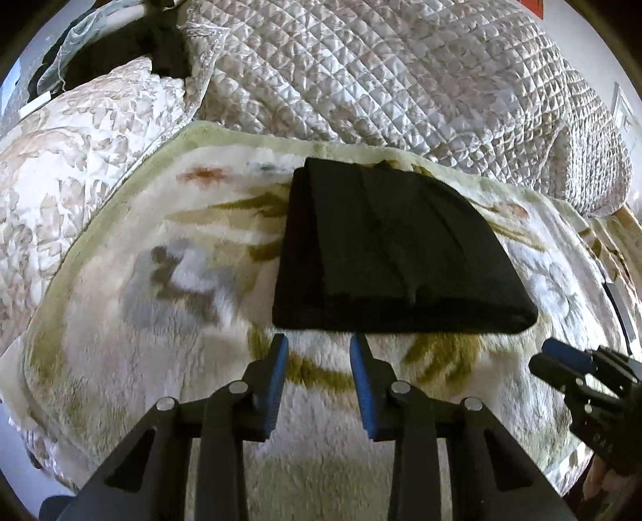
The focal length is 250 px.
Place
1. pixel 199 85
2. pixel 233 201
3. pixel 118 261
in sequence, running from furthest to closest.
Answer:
pixel 199 85, pixel 233 201, pixel 118 261

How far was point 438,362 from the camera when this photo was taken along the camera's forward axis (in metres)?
0.142

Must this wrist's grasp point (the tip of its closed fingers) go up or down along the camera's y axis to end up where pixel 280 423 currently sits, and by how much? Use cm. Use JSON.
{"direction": "down", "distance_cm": 4.4}

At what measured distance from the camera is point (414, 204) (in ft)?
0.680

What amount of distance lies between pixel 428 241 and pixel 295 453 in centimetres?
16.7

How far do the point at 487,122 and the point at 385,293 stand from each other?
46.9 centimetres

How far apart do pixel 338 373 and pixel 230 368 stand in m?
0.063

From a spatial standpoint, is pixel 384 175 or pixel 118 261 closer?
pixel 118 261

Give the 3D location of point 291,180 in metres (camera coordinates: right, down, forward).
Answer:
(-0.031, -0.110, 0.273)

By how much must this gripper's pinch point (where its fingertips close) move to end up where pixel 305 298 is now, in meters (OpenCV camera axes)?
(-0.007, -0.020, 0.021)

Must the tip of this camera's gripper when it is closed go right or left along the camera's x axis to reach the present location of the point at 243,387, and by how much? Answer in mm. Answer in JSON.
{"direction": "left", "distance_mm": 25}

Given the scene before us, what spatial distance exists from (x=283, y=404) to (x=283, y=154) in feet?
1.068

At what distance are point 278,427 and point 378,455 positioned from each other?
57mm

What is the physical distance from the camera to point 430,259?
16.0 centimetres

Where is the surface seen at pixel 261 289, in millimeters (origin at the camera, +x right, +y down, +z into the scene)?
(-40, 10, 173)

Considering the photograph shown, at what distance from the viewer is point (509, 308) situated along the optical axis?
136 millimetres

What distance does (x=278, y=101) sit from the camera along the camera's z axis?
13.80 inches

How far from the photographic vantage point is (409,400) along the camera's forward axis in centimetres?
6.8

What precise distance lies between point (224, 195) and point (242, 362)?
17.6cm

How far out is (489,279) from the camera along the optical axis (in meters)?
0.150

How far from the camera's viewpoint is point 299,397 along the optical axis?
4.92 inches

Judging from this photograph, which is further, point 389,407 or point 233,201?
point 233,201

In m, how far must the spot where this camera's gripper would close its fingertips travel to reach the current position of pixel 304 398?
0.035

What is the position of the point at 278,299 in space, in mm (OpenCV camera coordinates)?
(-25, 16, 157)

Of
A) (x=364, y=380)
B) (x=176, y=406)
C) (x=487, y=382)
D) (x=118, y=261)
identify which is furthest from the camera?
(x=118, y=261)

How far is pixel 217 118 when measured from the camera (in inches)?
14.55

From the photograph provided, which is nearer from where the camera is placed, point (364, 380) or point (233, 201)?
point (364, 380)
